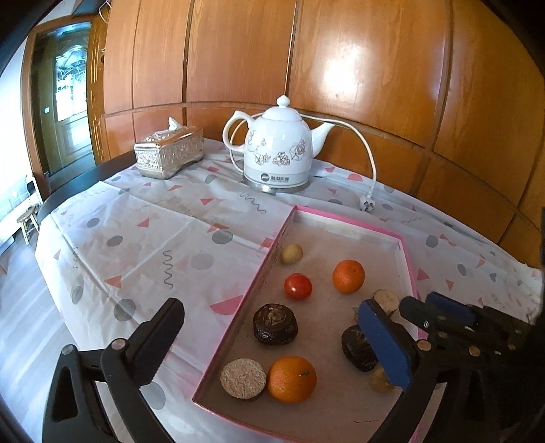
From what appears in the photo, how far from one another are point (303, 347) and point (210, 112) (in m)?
0.674

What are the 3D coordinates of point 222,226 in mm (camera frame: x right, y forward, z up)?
(-73, 315, 17)

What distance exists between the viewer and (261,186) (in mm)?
418

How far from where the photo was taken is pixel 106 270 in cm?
21.9

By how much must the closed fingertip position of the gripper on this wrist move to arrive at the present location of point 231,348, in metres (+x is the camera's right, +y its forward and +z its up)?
(-0.035, 0.039, -0.067)

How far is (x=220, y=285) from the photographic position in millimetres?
231

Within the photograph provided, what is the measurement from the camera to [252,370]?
13.4cm

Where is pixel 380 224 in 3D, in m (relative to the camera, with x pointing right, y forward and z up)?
(0.194, 0.332, 0.022)

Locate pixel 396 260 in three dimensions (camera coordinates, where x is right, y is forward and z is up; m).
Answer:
(0.196, 0.280, -0.035)

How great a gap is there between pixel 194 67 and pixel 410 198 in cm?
75.1

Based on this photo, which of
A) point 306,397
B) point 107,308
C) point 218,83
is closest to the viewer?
point 306,397

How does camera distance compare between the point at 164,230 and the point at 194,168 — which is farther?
the point at 194,168

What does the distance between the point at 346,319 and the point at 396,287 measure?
9.9cm

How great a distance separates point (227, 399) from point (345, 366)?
0.111m

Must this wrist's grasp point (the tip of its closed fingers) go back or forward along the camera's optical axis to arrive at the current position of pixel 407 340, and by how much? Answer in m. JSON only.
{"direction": "back", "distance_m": 0.065}

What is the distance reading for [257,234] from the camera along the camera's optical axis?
30.7cm

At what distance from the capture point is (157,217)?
32.5cm

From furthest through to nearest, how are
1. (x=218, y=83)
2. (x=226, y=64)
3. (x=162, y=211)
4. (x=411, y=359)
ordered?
(x=218, y=83)
(x=226, y=64)
(x=162, y=211)
(x=411, y=359)

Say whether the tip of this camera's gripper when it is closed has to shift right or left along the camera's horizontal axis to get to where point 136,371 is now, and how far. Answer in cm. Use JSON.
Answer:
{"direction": "left", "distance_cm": 5.0}

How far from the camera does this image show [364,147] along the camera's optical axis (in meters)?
0.444

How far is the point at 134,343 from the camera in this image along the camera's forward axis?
0.062 meters

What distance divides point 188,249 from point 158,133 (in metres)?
0.352

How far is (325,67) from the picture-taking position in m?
0.365

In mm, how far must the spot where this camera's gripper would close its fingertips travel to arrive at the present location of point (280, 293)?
99

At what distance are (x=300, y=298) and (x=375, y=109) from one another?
1.491ft

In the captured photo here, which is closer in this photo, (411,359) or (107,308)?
(411,359)

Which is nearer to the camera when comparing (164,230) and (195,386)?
(195,386)
